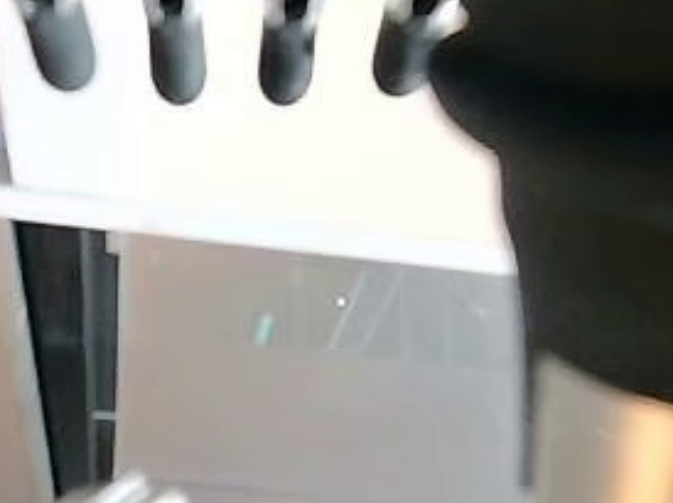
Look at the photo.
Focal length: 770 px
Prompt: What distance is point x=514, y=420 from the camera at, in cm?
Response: 79.0 centimetres or so.

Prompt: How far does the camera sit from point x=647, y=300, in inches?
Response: 2.6 inches.

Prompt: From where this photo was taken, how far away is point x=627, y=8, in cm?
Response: I'd say 5.6 centimetres.

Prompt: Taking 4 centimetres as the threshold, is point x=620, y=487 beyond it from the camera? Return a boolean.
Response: true

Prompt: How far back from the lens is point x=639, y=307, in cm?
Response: Estimated at 6.7 centimetres.

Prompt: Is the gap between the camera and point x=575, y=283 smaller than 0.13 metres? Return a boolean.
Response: true

